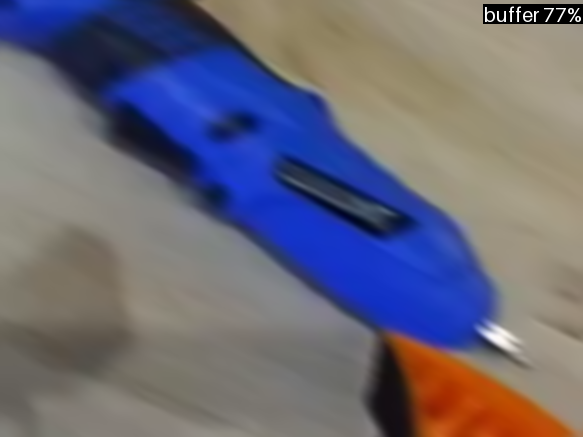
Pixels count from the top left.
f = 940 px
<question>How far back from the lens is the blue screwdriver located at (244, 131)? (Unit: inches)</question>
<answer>12.5 inches</answer>
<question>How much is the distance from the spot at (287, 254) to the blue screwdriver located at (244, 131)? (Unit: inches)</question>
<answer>1.9 inches</answer>
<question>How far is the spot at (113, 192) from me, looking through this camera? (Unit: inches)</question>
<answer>13.5 inches</answer>
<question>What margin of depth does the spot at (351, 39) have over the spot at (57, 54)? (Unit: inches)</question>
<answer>2.8 inches</answer>
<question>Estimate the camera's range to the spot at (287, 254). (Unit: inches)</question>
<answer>13.2 inches</answer>
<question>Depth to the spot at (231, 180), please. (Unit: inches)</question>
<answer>12.6 inches</answer>
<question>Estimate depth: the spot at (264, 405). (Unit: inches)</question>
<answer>13.8 inches</answer>
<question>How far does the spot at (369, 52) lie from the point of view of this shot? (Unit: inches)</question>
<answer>15.3 inches</answer>
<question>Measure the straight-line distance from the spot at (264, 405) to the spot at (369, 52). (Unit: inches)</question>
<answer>5.7 inches</answer>
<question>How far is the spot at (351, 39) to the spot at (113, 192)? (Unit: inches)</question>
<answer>4.5 inches</answer>
